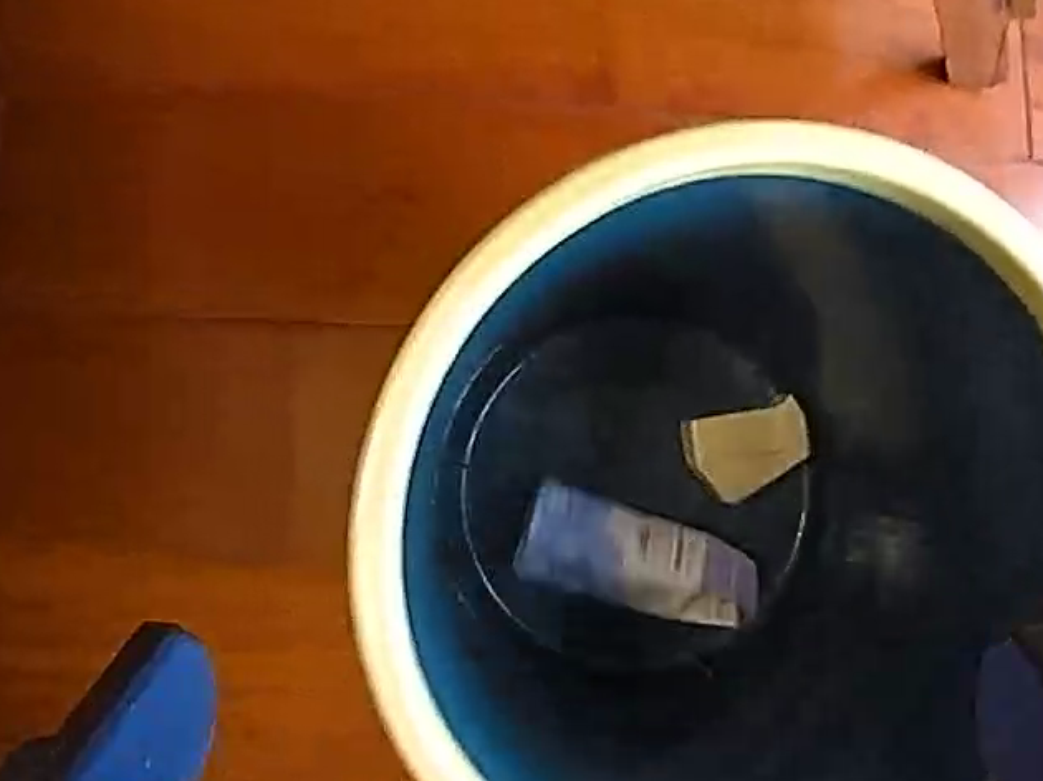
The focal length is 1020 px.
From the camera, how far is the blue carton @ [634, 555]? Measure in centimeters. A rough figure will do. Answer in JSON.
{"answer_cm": 50}

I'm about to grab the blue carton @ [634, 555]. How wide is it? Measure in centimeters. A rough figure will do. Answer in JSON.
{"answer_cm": 5}

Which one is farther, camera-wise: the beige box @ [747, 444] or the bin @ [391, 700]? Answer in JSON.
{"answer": "beige box"}

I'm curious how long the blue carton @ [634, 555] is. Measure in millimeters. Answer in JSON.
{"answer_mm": 127}

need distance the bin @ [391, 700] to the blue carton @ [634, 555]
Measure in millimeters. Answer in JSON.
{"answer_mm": 262}

